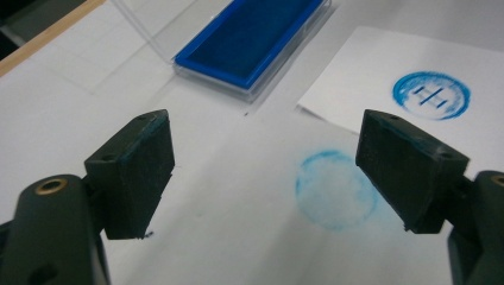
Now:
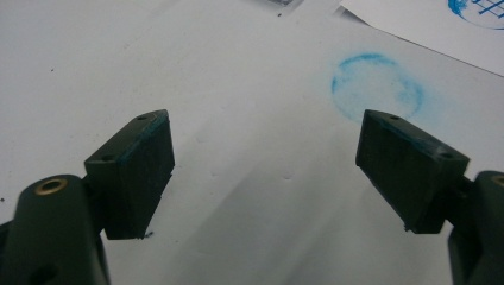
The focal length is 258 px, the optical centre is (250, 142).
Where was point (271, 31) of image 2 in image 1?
[239, 132]
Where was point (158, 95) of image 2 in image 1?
hidden
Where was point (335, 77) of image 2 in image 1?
[299, 178]
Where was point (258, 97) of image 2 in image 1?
[230, 204]
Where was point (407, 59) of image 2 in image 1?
hidden
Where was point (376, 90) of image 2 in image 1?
[335, 190]
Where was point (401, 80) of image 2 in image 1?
[357, 177]
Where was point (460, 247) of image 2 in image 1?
on the gripper
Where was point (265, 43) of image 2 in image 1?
[235, 145]
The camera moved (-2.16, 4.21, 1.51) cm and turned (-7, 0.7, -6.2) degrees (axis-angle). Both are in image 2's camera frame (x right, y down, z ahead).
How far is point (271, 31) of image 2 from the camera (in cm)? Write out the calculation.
Same point in image 1: (239, 132)
Lens distortion: small
With the camera's turn undone = (239, 132) rotated by (7, -0.7, 6.2) degrees = (239, 99)
Parallax in y = 99 − 31 = 68 px
Pixels from centre = 99 − 142 = -43 px
Depth = (focal length × move down − pixels from centre × move ahead) / parallax = (258 × 4.21 − (-43) × 1.51) / 68 = (1086.18 − (-64.93)) / 68 = 1151.11 / 68 = 16.9 cm
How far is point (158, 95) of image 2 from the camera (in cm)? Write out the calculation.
Same point in image 1: hidden, so can't triangulate
Depth by eye ≈ 15.7 cm
